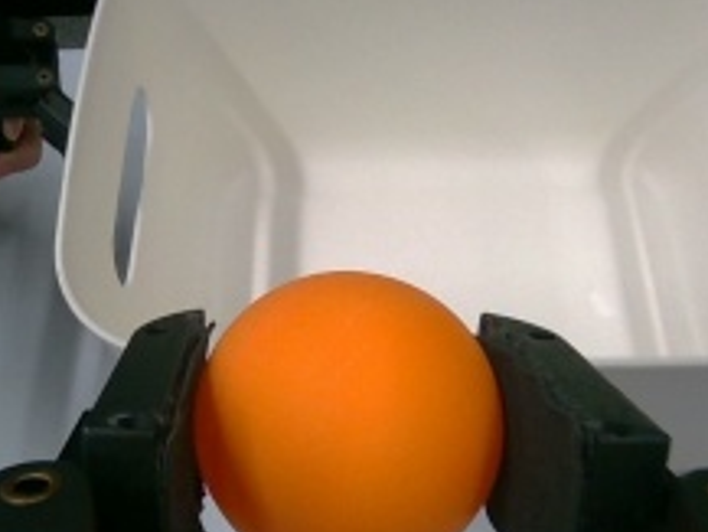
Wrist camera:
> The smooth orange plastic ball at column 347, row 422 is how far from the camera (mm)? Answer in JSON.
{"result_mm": 79}
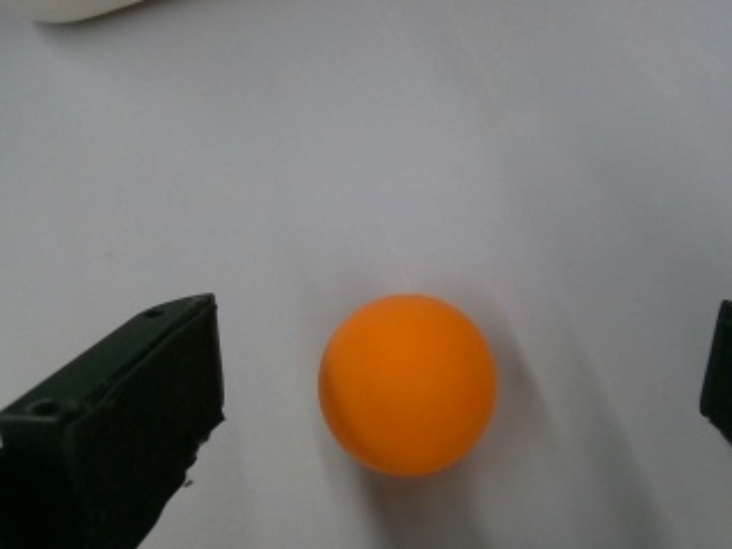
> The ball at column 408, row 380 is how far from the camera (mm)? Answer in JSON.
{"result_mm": 99}
